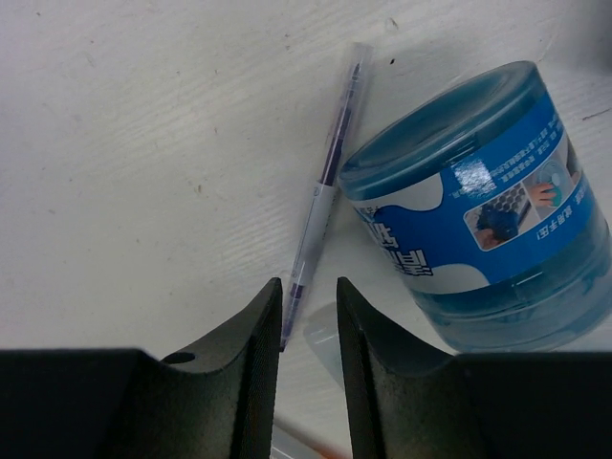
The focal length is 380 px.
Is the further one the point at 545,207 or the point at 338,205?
the point at 338,205

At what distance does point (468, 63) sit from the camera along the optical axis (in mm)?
136

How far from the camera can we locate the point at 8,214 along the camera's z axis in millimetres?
181

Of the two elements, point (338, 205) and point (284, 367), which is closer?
point (338, 205)

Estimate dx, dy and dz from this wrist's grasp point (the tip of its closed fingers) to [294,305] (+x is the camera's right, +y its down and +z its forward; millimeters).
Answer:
(-8, 16, 31)

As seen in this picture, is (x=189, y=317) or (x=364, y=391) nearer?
(x=364, y=391)

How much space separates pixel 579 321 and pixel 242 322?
9.3cm

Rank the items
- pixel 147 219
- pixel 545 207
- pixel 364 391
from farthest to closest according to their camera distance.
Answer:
pixel 147 219, pixel 545 207, pixel 364 391

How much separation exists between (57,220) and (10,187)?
2.5 centimetres

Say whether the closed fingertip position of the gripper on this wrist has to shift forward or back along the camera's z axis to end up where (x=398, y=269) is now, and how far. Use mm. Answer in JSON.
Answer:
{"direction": "back", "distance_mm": 30}

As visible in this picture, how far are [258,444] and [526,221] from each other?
0.083 meters

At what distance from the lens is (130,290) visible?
0.628 ft

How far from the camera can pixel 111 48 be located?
5.76 inches

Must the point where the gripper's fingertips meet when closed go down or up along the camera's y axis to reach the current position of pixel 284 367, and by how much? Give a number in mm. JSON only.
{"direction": "down", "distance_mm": 53}

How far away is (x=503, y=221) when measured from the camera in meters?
0.093

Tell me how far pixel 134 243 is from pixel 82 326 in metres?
0.066

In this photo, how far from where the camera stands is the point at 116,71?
15.0 centimetres

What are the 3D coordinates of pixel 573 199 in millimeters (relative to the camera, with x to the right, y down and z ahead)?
(67, -9, 96)

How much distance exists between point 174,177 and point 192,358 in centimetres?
10.9

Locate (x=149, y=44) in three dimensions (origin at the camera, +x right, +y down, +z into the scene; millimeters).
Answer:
(-64, -74, 144)

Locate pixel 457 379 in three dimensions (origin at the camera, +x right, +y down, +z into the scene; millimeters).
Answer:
(13, 13, 34)

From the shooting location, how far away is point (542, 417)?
30 millimetres

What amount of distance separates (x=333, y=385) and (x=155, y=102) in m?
0.163

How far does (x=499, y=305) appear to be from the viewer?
104 mm

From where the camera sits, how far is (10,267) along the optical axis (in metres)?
0.194

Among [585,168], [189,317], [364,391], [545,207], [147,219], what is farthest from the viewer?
[189,317]

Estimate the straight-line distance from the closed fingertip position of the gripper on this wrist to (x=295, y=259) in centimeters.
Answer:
2.7
